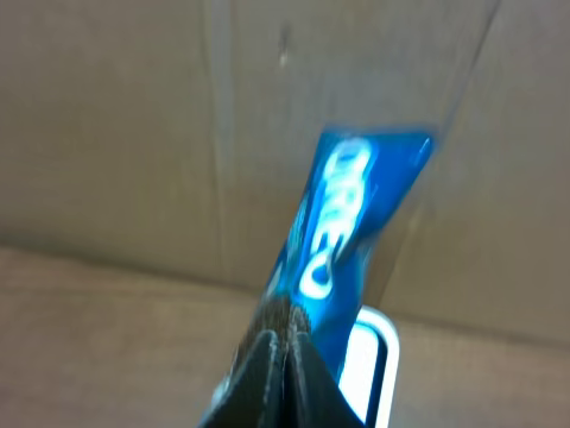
<question>distance from camera to the surface at [559, 231]? (Unit: centimeters) Roughly is fine.</question>
<answer>roughly 26 centimetres</answer>
<question>Which one's further back, the surface at [429, 48] or the surface at [153, 275]?</question>
<answer>the surface at [153, 275]</answer>
<question>What is the distance between the surface at [504, 80] and the surface at [153, 275], measured point to point? (Unit: centimeters) Roughly is fine.</question>
<answer>roughly 33 centimetres</answer>
<question>please estimate depth for the surface at [49, 18]
(Unit: centimeters) Roughly is fine.</question>
<answer>roughly 22 centimetres</answer>
<question>Compared with the surface at [504, 80], is the surface at [456, 389] closer to the camera? Reply YES or NO.</question>
<answer>NO</answer>
<question>Give the depth of the surface at [416, 96] relative to the camera. (Unit: centimeters) Roughly is fine.</question>
<answer>roughly 21 centimetres</answer>
